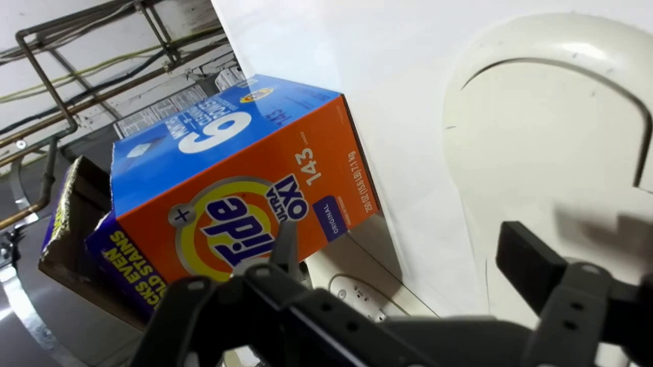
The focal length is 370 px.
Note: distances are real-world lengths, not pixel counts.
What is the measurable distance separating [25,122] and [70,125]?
18.3 cm

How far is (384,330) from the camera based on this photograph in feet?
0.264

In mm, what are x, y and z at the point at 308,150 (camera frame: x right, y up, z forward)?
(-20, 35, 399)

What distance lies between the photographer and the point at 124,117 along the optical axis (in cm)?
198.9

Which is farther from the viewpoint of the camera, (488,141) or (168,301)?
(488,141)

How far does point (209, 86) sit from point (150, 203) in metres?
1.954

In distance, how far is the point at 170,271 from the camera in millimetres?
365

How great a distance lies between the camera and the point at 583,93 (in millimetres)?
171

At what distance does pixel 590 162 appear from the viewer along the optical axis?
18.7 centimetres

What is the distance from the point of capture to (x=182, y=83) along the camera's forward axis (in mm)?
2237

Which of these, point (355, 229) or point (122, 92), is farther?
point (122, 92)

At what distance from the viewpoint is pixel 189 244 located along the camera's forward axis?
14.42 inches

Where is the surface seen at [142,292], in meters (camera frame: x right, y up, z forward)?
(-0.177, -0.104, 0.360)

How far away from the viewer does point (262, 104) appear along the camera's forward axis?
1.526 ft

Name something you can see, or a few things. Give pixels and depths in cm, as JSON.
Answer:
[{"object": "orange-and-blue cardboard Tide box", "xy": [235, 175], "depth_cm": 36.8}]

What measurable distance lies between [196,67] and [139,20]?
0.376 metres

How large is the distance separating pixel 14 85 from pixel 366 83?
7.008ft

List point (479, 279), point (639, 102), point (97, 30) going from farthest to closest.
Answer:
point (97, 30) > point (479, 279) > point (639, 102)
